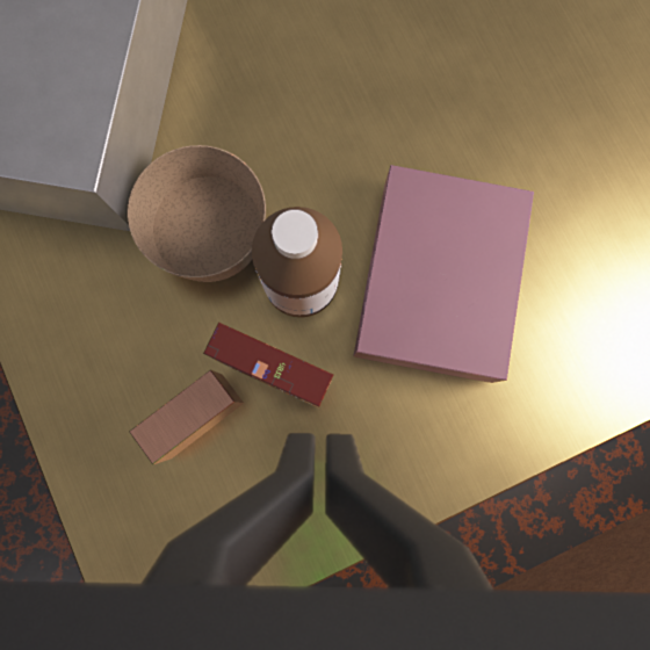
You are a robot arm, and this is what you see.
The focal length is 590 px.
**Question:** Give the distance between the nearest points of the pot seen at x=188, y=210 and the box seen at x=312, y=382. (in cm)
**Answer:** 5.3

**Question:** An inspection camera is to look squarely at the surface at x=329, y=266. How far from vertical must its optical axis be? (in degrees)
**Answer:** 55

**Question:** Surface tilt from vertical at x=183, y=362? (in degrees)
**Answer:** 90

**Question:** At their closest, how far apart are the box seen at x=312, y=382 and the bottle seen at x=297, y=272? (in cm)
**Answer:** 4.0

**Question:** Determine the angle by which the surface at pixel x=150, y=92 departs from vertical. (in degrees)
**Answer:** 0

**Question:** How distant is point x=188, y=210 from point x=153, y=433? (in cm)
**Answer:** 20.8

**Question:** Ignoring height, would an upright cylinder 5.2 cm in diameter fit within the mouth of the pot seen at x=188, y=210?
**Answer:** Yes

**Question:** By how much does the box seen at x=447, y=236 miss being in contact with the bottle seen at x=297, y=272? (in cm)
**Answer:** 2.6

